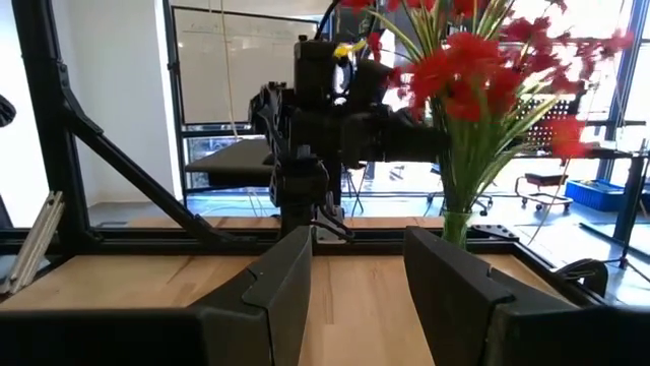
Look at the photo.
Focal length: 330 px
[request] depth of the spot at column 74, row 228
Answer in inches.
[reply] about 20.3 inches
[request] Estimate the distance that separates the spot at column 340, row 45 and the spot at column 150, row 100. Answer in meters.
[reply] about 3.104 meters
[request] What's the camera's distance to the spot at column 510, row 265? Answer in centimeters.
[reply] about 50.7 centimeters
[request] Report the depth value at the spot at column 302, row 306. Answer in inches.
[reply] about 3.4 inches
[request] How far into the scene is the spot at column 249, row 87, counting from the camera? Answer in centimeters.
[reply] about 265.1 centimeters
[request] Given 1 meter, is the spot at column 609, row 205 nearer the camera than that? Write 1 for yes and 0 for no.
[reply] 0
